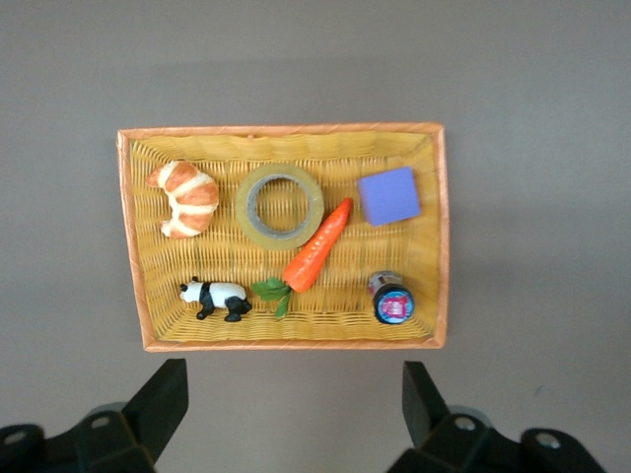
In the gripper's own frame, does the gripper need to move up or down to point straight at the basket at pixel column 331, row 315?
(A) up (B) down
B
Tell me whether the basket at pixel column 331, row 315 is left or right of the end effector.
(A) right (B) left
A
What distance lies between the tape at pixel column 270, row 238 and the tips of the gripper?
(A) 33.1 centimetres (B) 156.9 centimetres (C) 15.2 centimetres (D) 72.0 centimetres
A
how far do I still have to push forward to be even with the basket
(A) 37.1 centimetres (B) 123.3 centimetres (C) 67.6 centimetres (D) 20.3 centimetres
A
